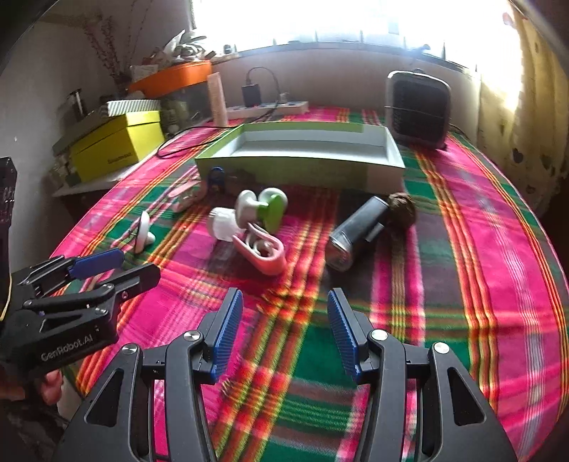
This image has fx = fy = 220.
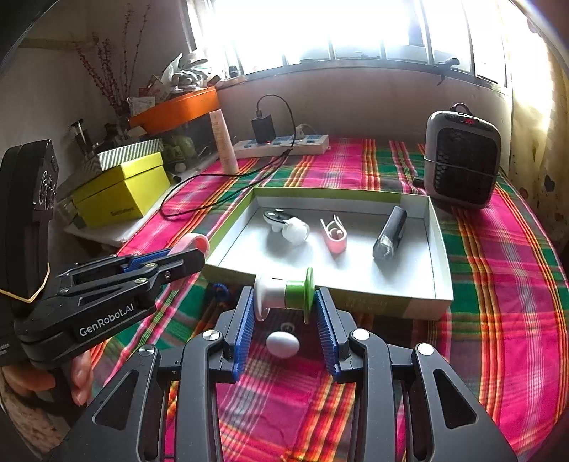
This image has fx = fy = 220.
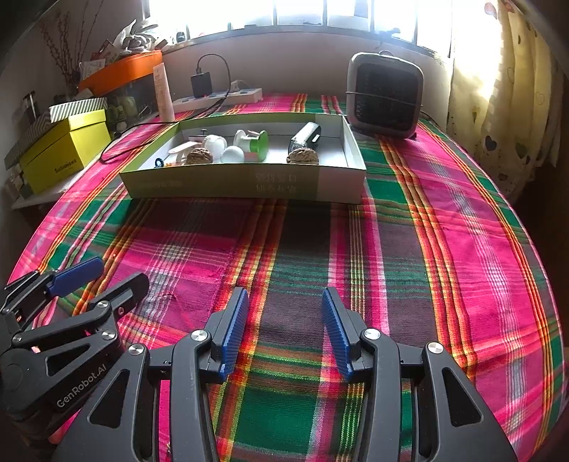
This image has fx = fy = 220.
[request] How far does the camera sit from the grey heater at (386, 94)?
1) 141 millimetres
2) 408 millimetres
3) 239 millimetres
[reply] 3
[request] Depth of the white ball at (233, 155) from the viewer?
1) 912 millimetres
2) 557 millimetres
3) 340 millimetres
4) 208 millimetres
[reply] 4
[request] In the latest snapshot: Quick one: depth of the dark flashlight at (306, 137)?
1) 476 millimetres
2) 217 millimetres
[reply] 2
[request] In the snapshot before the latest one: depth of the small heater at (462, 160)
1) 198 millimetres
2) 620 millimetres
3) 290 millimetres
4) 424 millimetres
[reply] 1
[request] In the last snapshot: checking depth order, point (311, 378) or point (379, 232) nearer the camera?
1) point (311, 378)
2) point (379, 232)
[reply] 1
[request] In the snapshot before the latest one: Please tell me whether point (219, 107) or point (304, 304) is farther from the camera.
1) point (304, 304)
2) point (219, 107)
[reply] 2
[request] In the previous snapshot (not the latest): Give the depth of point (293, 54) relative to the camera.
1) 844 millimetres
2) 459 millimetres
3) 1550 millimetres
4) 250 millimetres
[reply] 2
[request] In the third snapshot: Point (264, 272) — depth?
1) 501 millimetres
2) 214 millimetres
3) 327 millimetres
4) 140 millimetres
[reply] 4
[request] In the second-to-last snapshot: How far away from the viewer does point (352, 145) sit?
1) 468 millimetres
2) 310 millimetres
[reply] 1
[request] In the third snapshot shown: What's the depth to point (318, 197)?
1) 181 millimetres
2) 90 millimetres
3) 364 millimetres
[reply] 1
